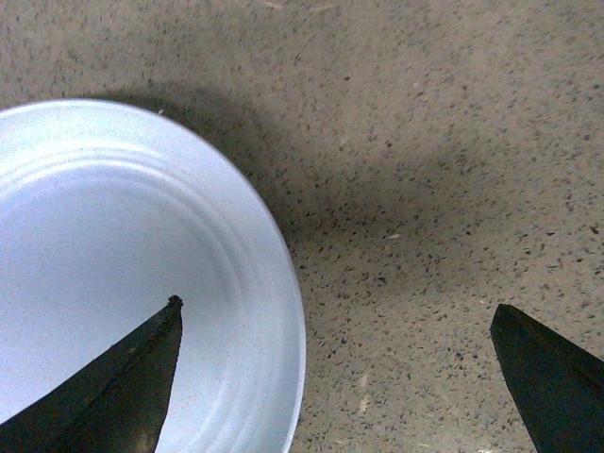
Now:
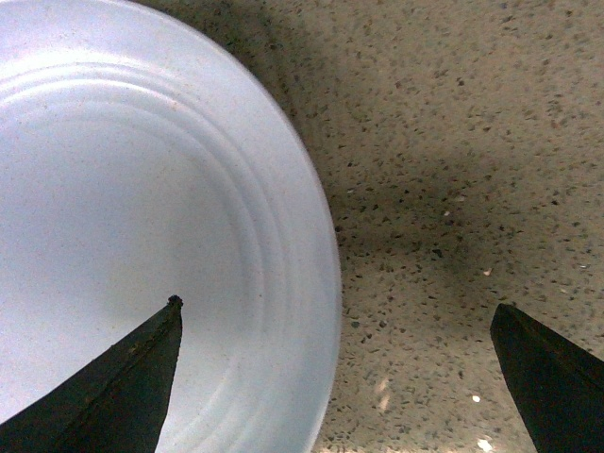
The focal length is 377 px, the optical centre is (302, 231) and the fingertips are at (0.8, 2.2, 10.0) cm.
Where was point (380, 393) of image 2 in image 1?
[346, 397]
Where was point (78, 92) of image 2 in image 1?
[82, 172]
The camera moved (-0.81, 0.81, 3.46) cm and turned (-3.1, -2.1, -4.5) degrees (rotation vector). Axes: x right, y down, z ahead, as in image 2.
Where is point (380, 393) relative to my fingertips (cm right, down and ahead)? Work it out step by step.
Same point in image 1: (346, 397)
Lens distortion: small
With the camera's turn undone = (346, 397) rotated by (3.1, 2.1, 4.5) degrees = (347, 377)
Parallax in x = 347 - 380 = -33 px
Pixels from centre = 347 - 302 = 45 px
Depth = (focal length × move right - pixels from centre × move ahead) / parallax = (377 × (-0.81) - 45 × 3.46) / (-33) = (-305.37 - 155.7) / (-33) = -461.07 / (-33) = 14.0 cm
Right of the camera = (x - centre x) × depth / focal length = (380 - 302) × 14.0 / 377 = 2.9 cm
Down from the camera = (y - centre y) × depth / focal length = (393 - 231) × 14.0 / 377 = 6.0 cm
Offset = (right, down, depth) - fingertips = (2.9, 6.0, 14.0) - (0.8, 2.2, 10.0) = (2.1, 3.8, 4.0) cm
If I closed now, would that point be between the fingertips? no
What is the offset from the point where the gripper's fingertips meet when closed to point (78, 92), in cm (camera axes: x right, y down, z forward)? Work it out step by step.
Same point in image 1: (82, 172)
Lens distortion: small
With the camera's turn undone = (82, 172) rotated by (3.1, 2.1, 4.5) degrees = (104, 136)
Parallax in y = 136 - 92 = 44 px
Pixels from centre = 136 - 231 = -95 px
Depth = (focal length × move down - pixels from centre × move ahead) / parallax = (377 × 0.81 - (-95) × 3.46) / 44 = (305.37 - (-328.7)) / 44 = 634.07 / 44 = 14.4 cm
Right of the camera = (x - centre x) × depth / focal length = (78 - 302) × 14.4 / 377 = -8.6 cm
Down from the camera = (y - centre y) × depth / focal length = (92 - 231) × 14.4 / 377 = -5.3 cm
Offset = (right, down, depth) - fingertips = (-8.6, -5.3, 14.4) - (0.8, 2.2, 10.0) = (-9.4, -7.5, 4.4) cm
If I closed now, would that point be between the fingertips? no
